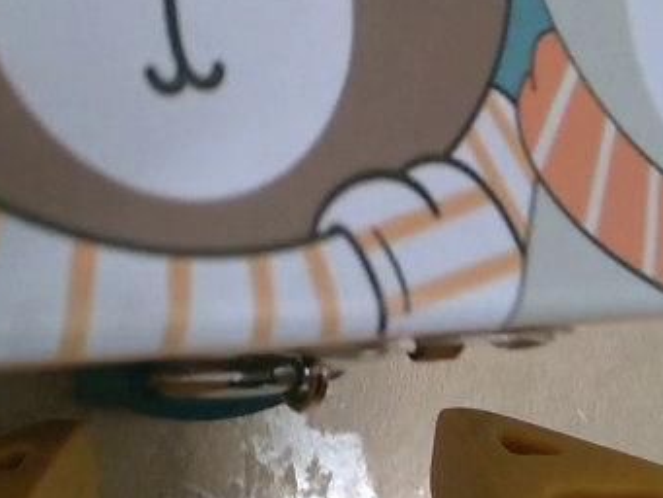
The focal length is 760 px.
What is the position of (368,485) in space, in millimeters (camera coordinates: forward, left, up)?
(128, -6, -38)

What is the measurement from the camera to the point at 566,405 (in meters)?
0.154

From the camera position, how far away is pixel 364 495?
0.127m

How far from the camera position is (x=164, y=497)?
0.358 feet

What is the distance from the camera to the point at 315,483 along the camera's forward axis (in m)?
0.122

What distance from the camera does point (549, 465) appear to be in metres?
0.079

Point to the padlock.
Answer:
(205, 382)

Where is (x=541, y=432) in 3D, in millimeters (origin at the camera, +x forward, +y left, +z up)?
(87, -22, -20)

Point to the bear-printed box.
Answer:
(164, 0)

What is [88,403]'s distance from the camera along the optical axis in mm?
105

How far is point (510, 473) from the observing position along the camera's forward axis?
0.077 m

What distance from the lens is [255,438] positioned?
0.387ft

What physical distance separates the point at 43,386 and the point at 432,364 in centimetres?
6.7
